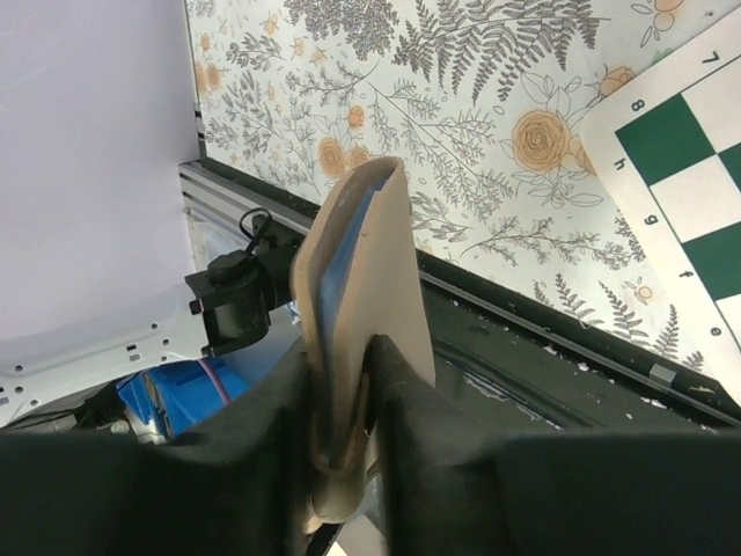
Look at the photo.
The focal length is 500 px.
Query: How far must the jaws travel forward to reach the level of the checkerboard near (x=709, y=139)?
Result: 14.1 cm
Query: sideways move needed to align with the checkerboard?
Result: 18.8 cm right
